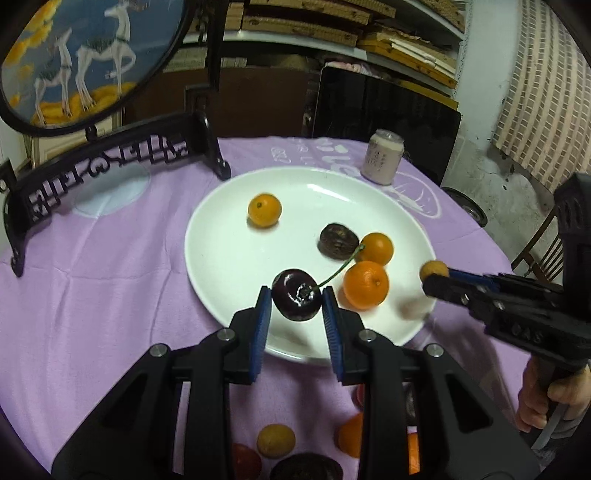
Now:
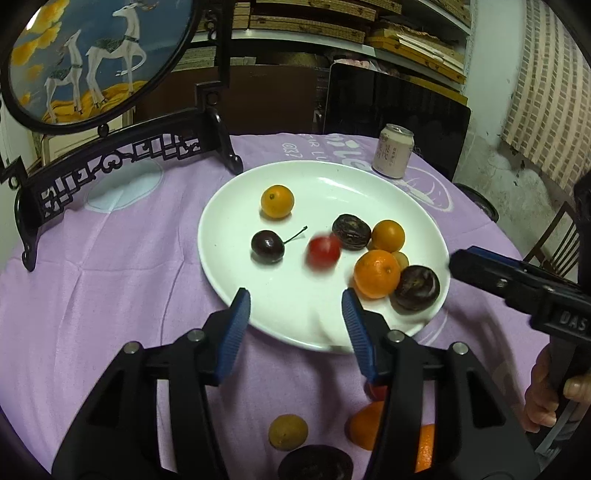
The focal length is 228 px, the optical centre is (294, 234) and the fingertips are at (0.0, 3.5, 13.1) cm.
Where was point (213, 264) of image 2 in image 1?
[200, 274]
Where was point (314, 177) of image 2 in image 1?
[303, 184]
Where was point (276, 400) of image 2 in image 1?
[265, 409]
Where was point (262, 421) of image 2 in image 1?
[252, 429]
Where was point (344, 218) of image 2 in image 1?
[331, 227]
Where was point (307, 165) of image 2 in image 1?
[296, 172]
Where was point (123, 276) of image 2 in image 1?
[112, 284]
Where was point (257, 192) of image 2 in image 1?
[244, 200]
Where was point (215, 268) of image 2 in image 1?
[202, 278]
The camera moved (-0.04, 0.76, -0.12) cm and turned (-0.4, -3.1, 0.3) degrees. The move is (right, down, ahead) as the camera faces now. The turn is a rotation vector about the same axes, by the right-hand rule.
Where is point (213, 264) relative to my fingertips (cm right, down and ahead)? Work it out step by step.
Same point in image 1: (200, 274)
Lens distortion: small
Corrected for the turn = (200, 274) rotated by (0.4, 3.1, -0.3) degrees = (214, 272)
Disparity in y = 272 - 264 = 8 px, too small to triangulate
Estimated depth ≈ 17.2 cm
Right of the camera ≈ -6.5 cm
Down from the camera ≈ 2.4 cm
Offset = (right, down, depth) - fingertips = (-6.5, 2.4, 17.2) - (0.0, 3.5, 13.1) = (-6.5, -1.1, 4.1) cm
Between the fingers? no
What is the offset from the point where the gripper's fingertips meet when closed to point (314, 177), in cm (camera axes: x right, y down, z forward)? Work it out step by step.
Same point in image 1: (303, 184)
Lens distortion: small
Corrected for the turn = (303, 184) rotated by (0.4, 3.1, -0.3) degrees = (315, 182)
Disparity in y = 182 - 177 = 5 px, too small to triangulate
Estimated depth ≈ 30.5 cm
Right of the camera ≈ 2.7 cm
Down from the camera ≈ -7.9 cm
Offset = (right, down, depth) - fingertips = (2.7, -7.9, 30.5) - (0.0, 3.5, 13.1) = (2.7, -11.4, 17.4) cm
Between the fingers? no
